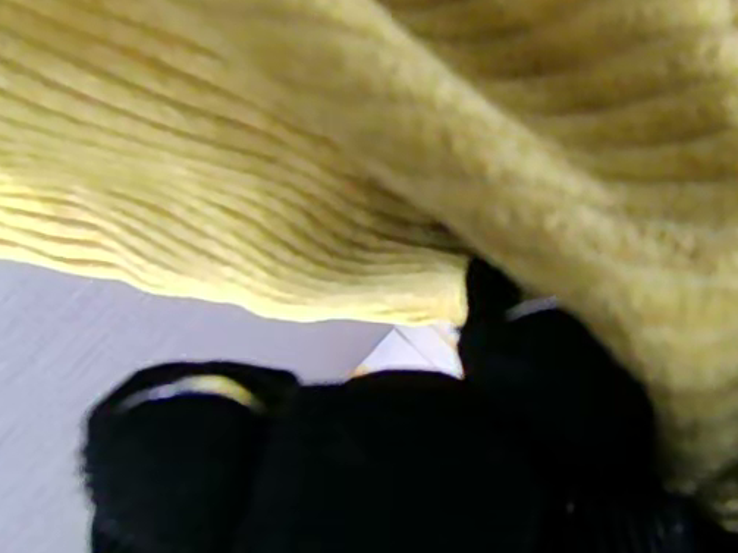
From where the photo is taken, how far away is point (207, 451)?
2.87 inches

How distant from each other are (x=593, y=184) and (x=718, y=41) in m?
0.02

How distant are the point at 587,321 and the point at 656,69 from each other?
2.4 cm

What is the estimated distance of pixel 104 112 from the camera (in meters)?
0.10

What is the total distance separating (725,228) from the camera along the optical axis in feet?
0.23

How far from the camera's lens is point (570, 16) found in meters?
0.07

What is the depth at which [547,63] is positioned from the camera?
0.07 meters

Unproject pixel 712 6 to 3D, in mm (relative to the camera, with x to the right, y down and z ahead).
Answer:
(31, -24, 67)

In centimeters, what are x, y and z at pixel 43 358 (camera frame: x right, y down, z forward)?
(-12.5, 3.1, 34.2)

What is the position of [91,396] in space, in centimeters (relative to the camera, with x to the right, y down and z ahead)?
(-11.9, 5.2, 38.3)

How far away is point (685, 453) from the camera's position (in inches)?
2.89

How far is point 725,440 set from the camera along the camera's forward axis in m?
0.07

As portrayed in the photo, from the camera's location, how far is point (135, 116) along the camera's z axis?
104 mm

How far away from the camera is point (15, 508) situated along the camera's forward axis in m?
0.40

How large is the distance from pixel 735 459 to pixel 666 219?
0.084ft

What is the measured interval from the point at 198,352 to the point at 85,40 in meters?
0.33
